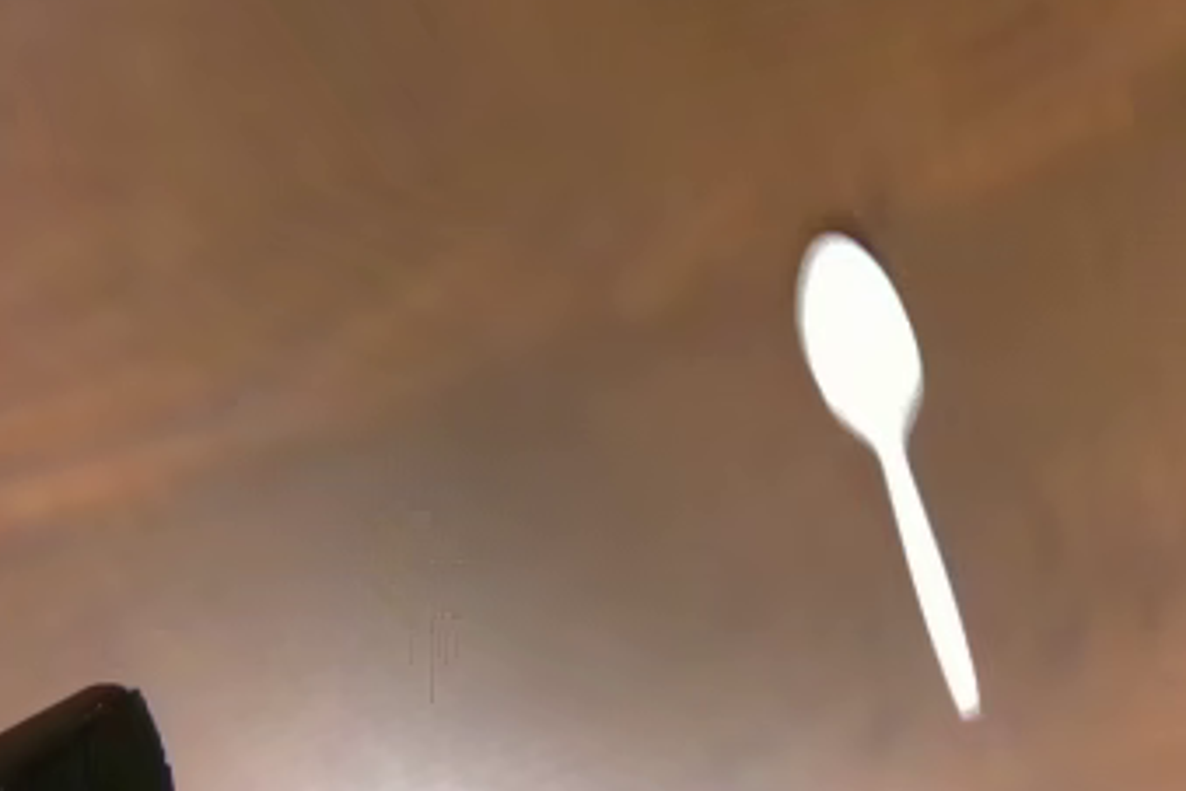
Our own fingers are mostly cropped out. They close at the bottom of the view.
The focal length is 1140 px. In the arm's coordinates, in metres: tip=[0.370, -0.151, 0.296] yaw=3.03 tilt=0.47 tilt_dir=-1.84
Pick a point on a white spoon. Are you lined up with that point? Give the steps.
White spoon: pixel (851, 323)
Spot straight below the gripper: (608, 486)
Error right in the picture ≈ 0.087 m
Error up in the picture ≈ 0.059 m
Picture right, in the arm's axes = (cos(yaw), sin(yaw)) = (cos(3.03), sin(3.03)) = (-0.994, 0.111)
Picture up, in the arm's axes = (-sin(yaw), cos(yaw)) = (-0.111, -0.994)
Move = error right · picture right + error up · picture up = 0.087 · (-0.994, 0.111) + 0.059 · (-0.111, -0.994) = (-0.093, -0.049) m
Target = tip + move = (0.370, -0.151) + (-0.093, -0.049) = (0.277, -0.200) m
Distance to move = √((-0.093)² + (-0.049)²) = 0.105 m
Lined up (within 0.02 m)? 0.105 ≥ 0.02, so no
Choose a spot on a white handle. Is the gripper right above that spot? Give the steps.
White handle: pixel (932, 579)
Spot straight below the gripper: (608, 486)
Error right in the picture ≈ 0.118 m
Error up in the picture ≈ -0.034 m
Picture right, in the arm's axes = (cos(yaw), sin(yaw)) = (cos(3.03), sin(3.03)) = (-0.994, 0.111)
Picture up, in the arm's axes = (-sin(yaw), cos(yaw)) = (-0.111, -0.994)
Move = error right · picture right + error up · picture up = 0.118 · (-0.994, 0.111) + (-0.034) · (-0.111, -0.994) = (-0.114, 0.047) m
Target = tip + move = (0.370, -0.151) + (-0.114, 0.047) = (0.256, -0.104) m
Distance to move = √((-0.114)² + 0.047²) = 0.123 m
Lined up (within 0.02 m)? 0.123 ≥ 0.02, so no
